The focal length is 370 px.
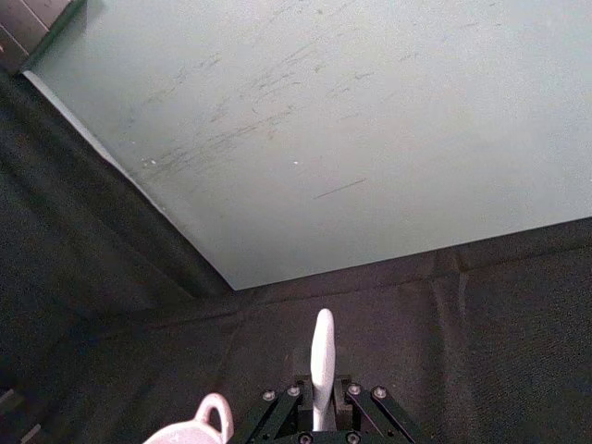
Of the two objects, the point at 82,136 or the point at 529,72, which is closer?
the point at 529,72

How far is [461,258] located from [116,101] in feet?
2.399

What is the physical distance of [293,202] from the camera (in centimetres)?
80.0

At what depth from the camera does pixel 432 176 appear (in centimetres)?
67.0

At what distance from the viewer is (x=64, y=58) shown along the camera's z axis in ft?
2.380

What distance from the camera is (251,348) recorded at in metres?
0.440

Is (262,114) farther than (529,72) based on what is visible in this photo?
Yes

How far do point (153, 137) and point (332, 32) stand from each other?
45.1cm

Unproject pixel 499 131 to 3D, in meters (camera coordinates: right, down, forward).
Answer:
(0.330, -0.147, 0.586)

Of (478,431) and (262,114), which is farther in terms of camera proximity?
(262,114)

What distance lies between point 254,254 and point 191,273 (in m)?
0.179

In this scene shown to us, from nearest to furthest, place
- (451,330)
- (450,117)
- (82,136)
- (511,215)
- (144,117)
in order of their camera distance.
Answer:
(451,330) → (450,117) → (511,215) → (144,117) → (82,136)

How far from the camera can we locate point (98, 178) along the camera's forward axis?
32.95 inches

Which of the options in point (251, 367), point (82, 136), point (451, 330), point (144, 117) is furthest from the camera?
point (82, 136)

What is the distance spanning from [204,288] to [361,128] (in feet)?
2.014

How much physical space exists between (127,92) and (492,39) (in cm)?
66.2

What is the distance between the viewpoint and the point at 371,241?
0.813 metres

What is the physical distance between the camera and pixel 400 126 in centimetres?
62.6

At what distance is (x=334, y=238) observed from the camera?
32.92 inches

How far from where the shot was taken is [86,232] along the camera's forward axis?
0.850m

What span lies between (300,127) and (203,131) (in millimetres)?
209

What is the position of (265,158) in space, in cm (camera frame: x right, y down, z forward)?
(-6.0, -13.1, 74.8)

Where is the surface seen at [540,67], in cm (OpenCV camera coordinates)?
(35.0, -22.1, 51.5)
